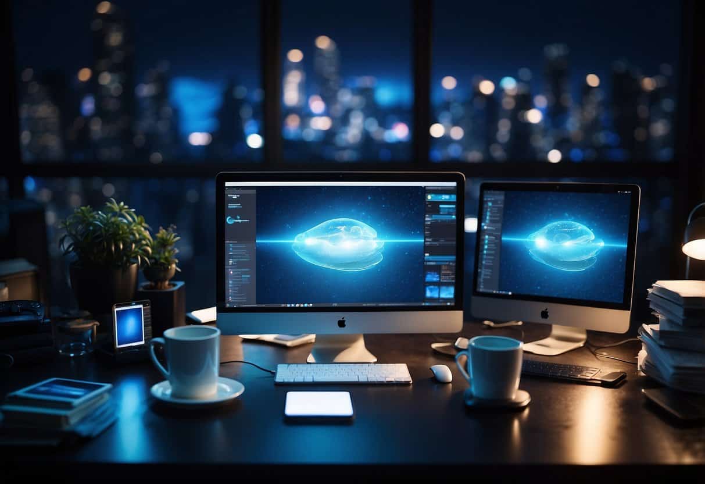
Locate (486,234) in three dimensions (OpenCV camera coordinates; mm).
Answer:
(404, -24, 1811)

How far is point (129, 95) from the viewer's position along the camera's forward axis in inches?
118

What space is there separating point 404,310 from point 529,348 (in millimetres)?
421

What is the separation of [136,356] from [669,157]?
7.81ft

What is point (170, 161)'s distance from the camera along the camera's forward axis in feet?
8.99

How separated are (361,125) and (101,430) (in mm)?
1996

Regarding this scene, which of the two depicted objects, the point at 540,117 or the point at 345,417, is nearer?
the point at 345,417

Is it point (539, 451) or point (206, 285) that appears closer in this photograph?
point (539, 451)

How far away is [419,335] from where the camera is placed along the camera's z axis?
195cm

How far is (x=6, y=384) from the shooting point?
143 cm

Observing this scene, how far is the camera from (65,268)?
1.95 metres

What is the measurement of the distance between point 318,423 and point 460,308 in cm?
58

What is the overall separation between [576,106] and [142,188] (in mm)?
2069

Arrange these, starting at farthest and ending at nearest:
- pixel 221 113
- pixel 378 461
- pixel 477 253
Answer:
1. pixel 221 113
2. pixel 477 253
3. pixel 378 461

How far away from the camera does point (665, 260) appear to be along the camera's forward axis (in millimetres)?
2707

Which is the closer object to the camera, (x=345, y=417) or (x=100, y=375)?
(x=345, y=417)

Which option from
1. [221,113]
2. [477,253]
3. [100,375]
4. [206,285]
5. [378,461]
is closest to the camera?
[378,461]

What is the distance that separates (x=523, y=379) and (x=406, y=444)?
506 millimetres

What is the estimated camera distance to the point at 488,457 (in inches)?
42.0

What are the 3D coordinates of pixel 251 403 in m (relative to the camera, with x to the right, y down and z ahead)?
(-0.22, 0.36, 1.33)

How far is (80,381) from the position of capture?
1313 millimetres

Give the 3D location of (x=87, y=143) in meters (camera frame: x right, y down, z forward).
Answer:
(-1.28, -0.47, 2.90)

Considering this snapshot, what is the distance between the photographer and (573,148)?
107 inches
